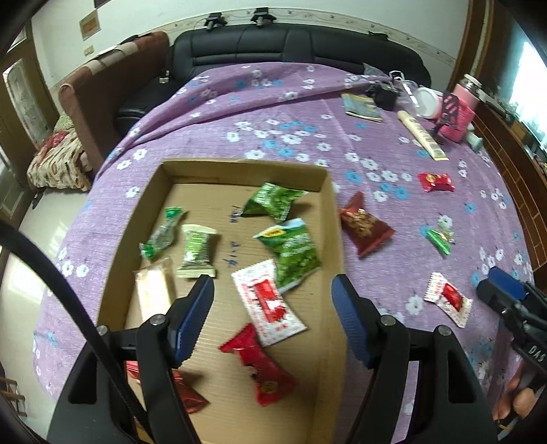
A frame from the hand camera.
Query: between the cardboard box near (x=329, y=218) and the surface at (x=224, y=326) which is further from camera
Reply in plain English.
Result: It's the cardboard box near (x=329, y=218).
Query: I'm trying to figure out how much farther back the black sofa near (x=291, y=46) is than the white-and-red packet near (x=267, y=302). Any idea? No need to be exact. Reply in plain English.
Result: Approximately 79 cm.
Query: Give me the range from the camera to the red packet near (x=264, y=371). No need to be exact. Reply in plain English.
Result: The red packet near (x=264, y=371) sits about 13 cm away.
